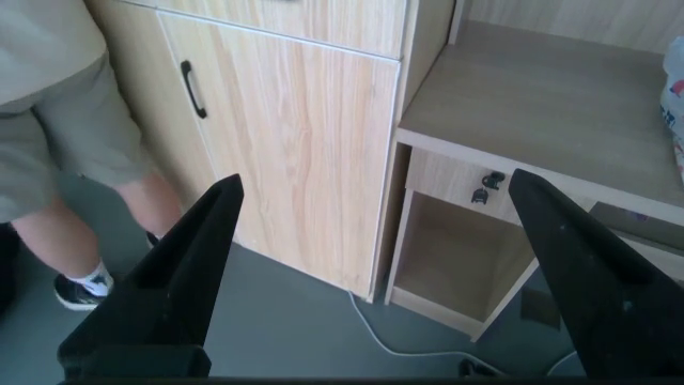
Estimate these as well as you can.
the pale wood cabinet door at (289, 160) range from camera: 72cm
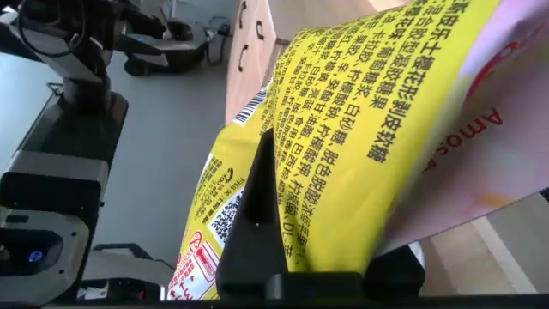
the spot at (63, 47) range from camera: 50cm
